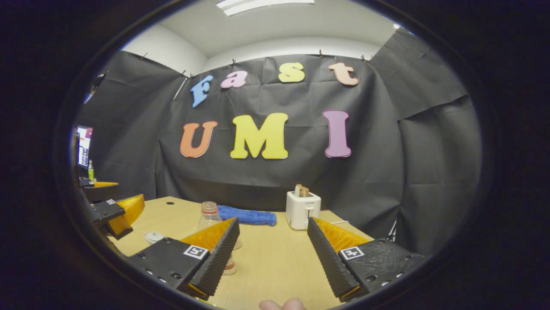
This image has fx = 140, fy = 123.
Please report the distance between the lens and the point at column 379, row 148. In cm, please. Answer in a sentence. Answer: The depth of the point at column 379, row 148 is 64.5 cm.
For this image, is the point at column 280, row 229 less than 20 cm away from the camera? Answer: no
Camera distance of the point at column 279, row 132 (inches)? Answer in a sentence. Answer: The point at column 279, row 132 has a depth from the camera of 31.3 in.
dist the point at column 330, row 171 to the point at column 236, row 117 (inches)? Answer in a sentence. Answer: The distance separating the point at column 330, row 171 and the point at column 236, row 117 is roughly 27.8 in.
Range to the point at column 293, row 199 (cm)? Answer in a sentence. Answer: Looking through the camera, the point at column 293, row 199 is about 54.0 cm away.
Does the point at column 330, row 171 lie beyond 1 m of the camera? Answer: no
